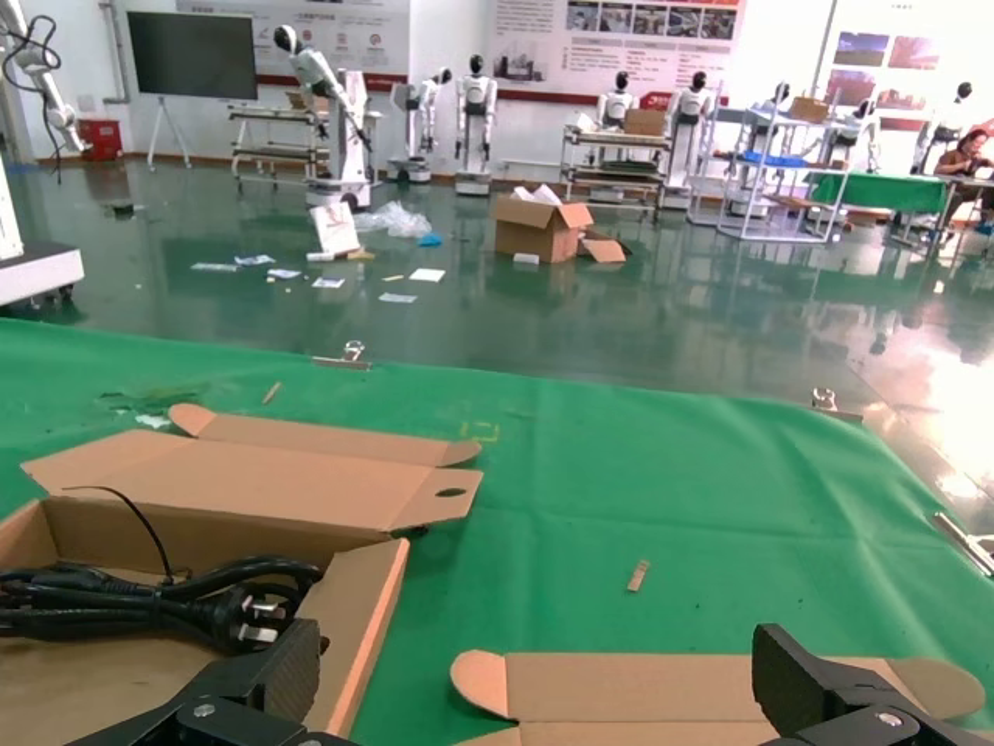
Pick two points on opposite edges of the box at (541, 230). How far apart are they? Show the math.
Real size ≈ 55.0 cm
Opposite edges: (497, 226), (577, 234)
Apparent size = √((577 - 497)² + (234 - 226)²) = 80 px
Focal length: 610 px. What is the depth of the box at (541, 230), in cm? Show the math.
Distance from the camera = focal length · real size / apparent size = 610 · 55.0 / 80 = 419.4 cm
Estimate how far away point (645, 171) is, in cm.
519.6
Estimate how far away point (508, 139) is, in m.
5.699
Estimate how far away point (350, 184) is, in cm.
463.6
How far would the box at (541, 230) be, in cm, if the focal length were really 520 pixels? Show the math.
Distance from the camera = focal length · real size / apparent size = 520 · 55.0 / 80 = 357.5 cm
